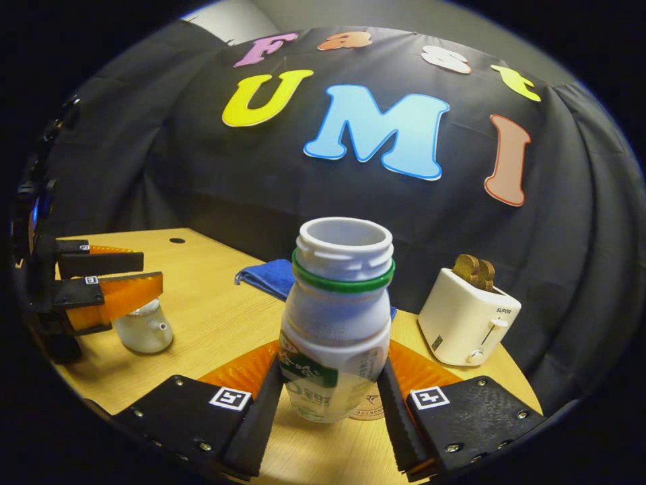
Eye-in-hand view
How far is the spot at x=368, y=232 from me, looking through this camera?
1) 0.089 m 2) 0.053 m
1
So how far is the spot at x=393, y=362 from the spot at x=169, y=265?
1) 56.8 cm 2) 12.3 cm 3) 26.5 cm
1
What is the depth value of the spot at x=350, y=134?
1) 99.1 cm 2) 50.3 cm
2
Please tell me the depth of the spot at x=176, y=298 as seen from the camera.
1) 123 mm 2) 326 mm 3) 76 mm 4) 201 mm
2
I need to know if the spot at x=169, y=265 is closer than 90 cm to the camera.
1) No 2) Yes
2
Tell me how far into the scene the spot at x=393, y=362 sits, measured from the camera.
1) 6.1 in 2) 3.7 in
2
